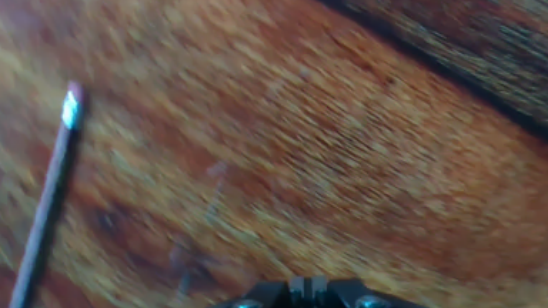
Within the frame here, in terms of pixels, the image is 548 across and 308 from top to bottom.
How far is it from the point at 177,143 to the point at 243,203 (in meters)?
0.047

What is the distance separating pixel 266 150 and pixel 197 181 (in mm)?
40

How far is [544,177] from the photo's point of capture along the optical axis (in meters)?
0.328

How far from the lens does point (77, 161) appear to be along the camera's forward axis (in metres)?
0.353

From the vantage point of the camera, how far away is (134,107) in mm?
347

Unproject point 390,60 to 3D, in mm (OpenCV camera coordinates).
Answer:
(61, -49, 330)

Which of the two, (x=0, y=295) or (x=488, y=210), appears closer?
(x=488, y=210)

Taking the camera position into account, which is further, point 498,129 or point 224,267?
point 224,267

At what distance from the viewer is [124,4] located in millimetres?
342

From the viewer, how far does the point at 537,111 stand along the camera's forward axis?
32.5 cm

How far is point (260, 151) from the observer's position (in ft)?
1.122

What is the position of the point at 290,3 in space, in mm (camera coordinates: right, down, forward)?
(8, -78, 332)

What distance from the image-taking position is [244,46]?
13.26 inches

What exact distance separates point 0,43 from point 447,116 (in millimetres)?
239

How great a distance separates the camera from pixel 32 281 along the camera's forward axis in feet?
1.190

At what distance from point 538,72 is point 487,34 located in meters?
0.033

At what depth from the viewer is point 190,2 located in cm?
33.8

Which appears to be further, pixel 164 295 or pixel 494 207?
pixel 164 295

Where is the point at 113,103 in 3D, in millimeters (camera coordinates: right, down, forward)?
(-85, -27, 348)

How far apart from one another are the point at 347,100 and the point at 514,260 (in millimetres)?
121

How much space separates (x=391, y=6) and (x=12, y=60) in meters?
0.202
